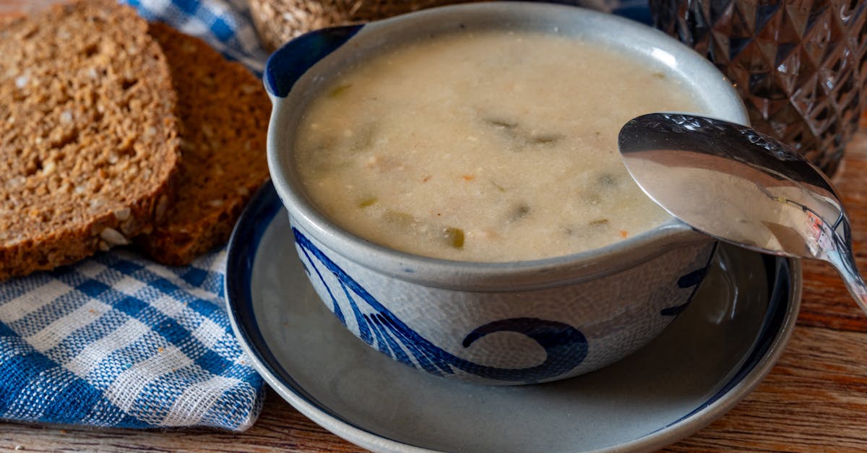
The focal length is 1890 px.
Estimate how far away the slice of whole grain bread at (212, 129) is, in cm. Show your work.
Opposite edges: (195, 36), (183, 265)
Actual size ≈ 7.6 cm
Size in the image = √((195 − 183)² + (265 − 36)²) = 229 px
Distance = focal length × actual size ÷ size in the image = 1890 × 7.6 ÷ 229 = 62.7 cm
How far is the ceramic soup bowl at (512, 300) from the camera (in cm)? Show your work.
Opposite edges: (269, 119), (749, 119)
Actual size ≈ 12.1 cm
Size in the image = 749 − 269 = 480 px
Distance = focal length × actual size ÷ size in the image = 1890 × 12.1 ÷ 480 = 47.6 cm
